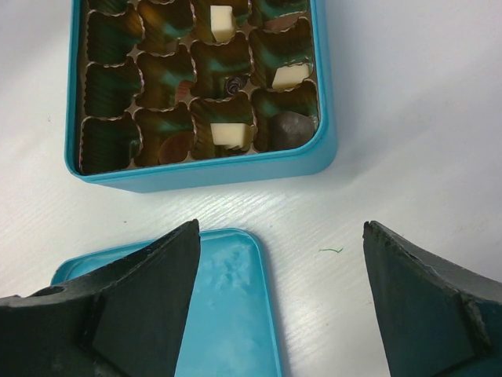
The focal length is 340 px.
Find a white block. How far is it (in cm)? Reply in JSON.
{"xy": [223, 23], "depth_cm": 24.4}
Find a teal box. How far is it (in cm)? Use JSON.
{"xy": [267, 165], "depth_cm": 21.1}
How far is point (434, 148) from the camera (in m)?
0.231
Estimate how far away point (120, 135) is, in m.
0.254
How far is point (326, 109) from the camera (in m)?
0.195
